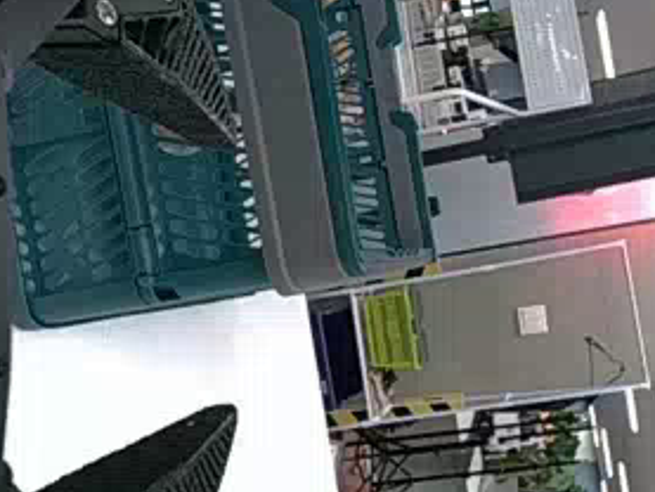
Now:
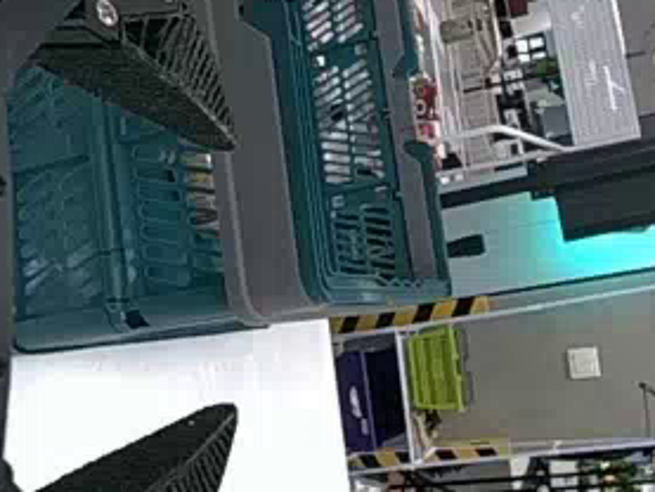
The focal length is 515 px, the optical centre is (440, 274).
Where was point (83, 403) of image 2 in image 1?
[95, 373]
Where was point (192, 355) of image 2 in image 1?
[187, 324]
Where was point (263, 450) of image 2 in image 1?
[254, 412]
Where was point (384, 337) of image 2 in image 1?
[340, 298]
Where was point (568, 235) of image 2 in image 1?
[521, 198]
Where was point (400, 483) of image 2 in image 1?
[355, 440]
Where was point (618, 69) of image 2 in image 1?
[570, 35]
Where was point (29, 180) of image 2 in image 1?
[38, 153]
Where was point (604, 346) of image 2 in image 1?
[552, 304]
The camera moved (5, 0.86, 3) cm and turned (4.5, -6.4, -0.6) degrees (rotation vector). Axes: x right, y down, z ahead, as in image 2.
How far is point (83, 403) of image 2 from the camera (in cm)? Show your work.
Same point in image 1: (95, 373)
Lens distortion: small
Without the rotation = (95, 373) rotated by (-4.5, 6.4, 0.6) degrees = (167, 405)
Shift in x = 167 - 83 = 84 px
Pixels from centre = 167 - 440 = -273 px
Depth = (focal length · move right - pixels from centre · move ahead) / shift = (515 · 5 - (-273) · 3) / 84 = (2575 - (-819)) / 84 = 3394 / 84 = 40.4 cm
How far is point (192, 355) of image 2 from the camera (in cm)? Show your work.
Same point in image 1: (187, 324)
Lens distortion: small
Without the rotation = (187, 324) rotated by (-4.5, 6.4, 0.6) degrees = (252, 360)
Shift in x = 252 - 192 = 60 px
Pixels from centre = 252 - 440 = -188 px
Depth = (focal length · move right - pixels from centre · move ahead) / shift = (515 · 5 - (-188) · 3) / 60 = (2575 - (-564)) / 60 = 3139 / 60 = 52.3 cm
